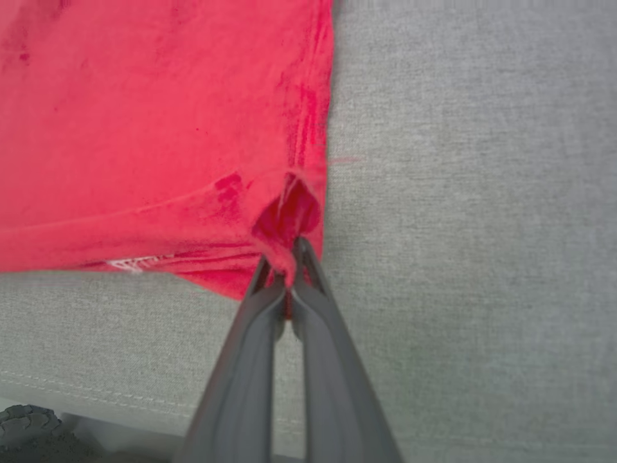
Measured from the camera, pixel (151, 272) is 164 millimeters away.
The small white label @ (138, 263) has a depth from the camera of 162 millimeters.
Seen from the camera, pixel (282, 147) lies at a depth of 160 millimeters.
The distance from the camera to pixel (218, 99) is 177 millimeters.
